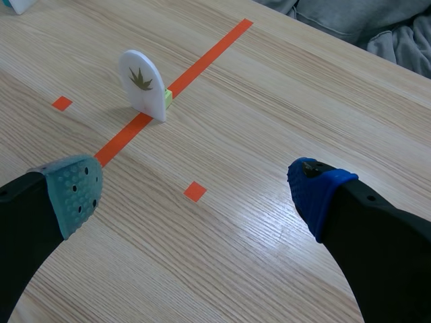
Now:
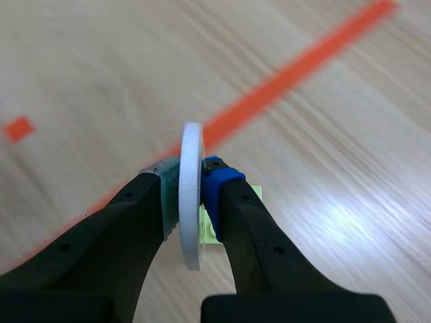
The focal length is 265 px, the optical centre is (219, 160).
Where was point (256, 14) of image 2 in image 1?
[183, 32]
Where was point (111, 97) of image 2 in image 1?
[114, 80]
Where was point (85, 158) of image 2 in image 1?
[109, 110]
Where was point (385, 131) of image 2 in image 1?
[261, 75]
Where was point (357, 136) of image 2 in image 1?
[248, 79]
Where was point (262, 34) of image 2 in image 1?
[190, 41]
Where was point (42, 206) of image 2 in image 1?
[92, 135]
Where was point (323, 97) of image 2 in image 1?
[228, 65]
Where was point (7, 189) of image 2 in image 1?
[67, 132]
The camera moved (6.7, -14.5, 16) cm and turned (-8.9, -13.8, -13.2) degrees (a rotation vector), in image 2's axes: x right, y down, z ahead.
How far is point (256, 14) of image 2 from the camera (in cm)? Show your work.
In image 1: (183, 32)
Lens distortion: small
With the camera's turn undone = (183, 32) rotated by (8.9, 13.8, 13.2) degrees = (285, -23)
Shift in y = -23 - 14 = -37 px
Pixels from centre = -23 - 160 = -183 px
Depth = (focal length × move down - pixels from centre × move ahead) / shift = (265 × (-14.5) - (-183) × 16) / (-37) = (-3842.5 - (-2928)) / (-37) = -914.5 / (-37) = 24.7 cm
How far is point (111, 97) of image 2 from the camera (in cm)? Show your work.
In image 1: (114, 80)
Lens distortion: small
With the camera's turn undone = (114, 80) rotated by (8.9, 13.8, 13.2) degrees = (203, 23)
Shift in x = 203 - 111 = 92 px
Pixels from centre = 203 - 219 = -16 px
Depth = (focal length × move right - pixels from centre × move ahead) / shift = (265 × 6.7 - (-16) × 16) / 92 = (1775.5 - (-256)) / 92 = 2031.5 / 92 = 22.1 cm
